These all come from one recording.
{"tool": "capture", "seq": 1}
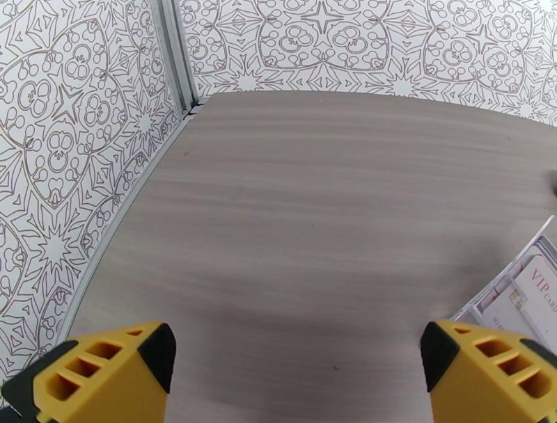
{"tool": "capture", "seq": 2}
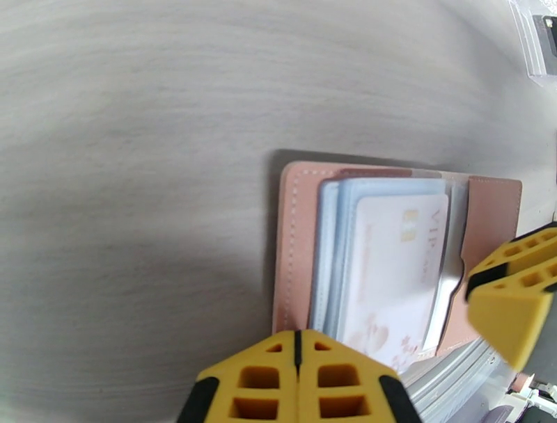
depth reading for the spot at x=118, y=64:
6 centimetres
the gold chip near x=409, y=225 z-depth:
10 centimetres
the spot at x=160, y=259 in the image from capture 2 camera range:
7 centimetres
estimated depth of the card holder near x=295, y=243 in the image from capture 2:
9 centimetres
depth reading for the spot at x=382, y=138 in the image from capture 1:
31 centimetres
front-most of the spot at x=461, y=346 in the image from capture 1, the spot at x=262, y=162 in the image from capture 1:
the spot at x=461, y=346 in the image from capture 1
